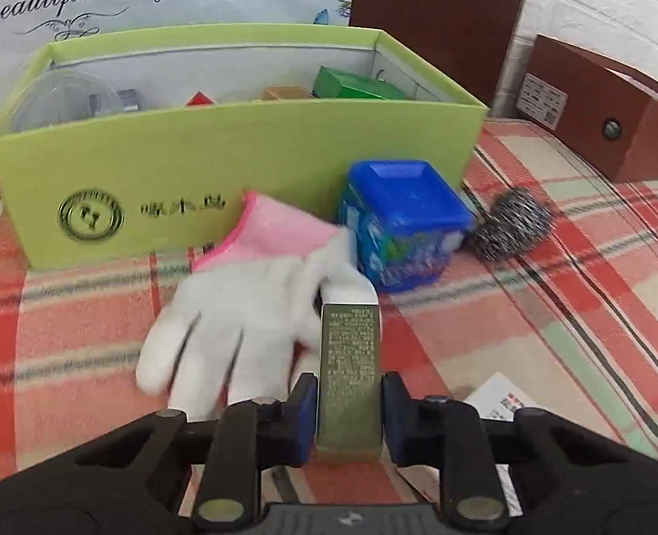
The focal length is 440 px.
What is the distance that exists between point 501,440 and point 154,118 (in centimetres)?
18.4

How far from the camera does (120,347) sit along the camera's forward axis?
0.191m

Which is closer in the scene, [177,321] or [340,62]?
[177,321]

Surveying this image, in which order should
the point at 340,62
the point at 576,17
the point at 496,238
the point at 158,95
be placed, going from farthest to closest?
the point at 576,17 → the point at 340,62 → the point at 158,95 → the point at 496,238

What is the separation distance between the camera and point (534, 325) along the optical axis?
24.5cm

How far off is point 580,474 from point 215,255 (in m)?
0.200

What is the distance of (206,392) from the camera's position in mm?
174

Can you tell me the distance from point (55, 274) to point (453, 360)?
0.223 meters

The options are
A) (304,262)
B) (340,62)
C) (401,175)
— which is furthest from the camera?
(340,62)

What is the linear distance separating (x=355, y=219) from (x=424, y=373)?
8.7cm

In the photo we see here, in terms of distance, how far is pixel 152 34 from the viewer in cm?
28.0

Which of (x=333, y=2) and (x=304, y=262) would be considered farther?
(x=333, y=2)

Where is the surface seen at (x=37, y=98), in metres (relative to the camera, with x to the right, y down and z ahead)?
(-0.187, -0.108, 0.220)

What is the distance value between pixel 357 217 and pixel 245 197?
61 mm

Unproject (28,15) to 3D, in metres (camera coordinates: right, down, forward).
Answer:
(-0.232, -0.192, 0.234)

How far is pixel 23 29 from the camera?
241 mm

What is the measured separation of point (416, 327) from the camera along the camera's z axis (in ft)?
0.754

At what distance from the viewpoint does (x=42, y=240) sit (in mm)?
200

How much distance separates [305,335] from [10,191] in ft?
0.540

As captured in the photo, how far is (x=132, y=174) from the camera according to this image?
196mm

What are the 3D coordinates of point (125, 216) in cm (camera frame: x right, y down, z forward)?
(-10.7, -2.7, 21.2)

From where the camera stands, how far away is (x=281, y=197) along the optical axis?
0.790 feet

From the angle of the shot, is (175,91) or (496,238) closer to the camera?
(496,238)
